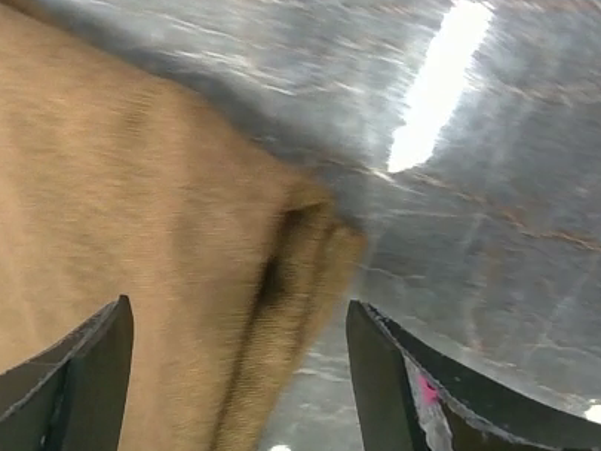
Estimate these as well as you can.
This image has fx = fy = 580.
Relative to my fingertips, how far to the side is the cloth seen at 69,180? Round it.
6 cm left

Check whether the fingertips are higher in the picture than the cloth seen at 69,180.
no

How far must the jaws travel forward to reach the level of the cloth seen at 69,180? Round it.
6 cm

